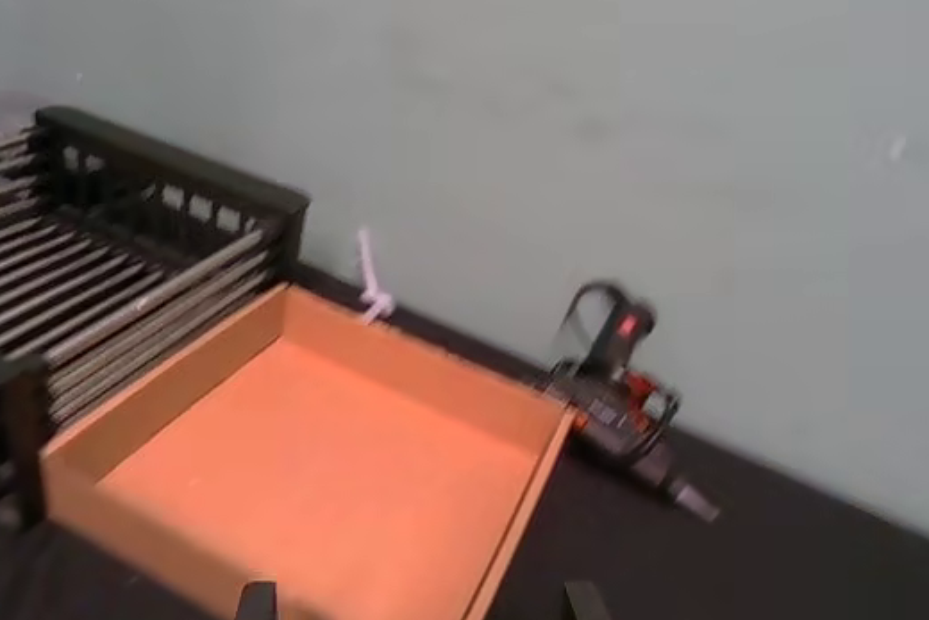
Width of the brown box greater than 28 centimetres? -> No.
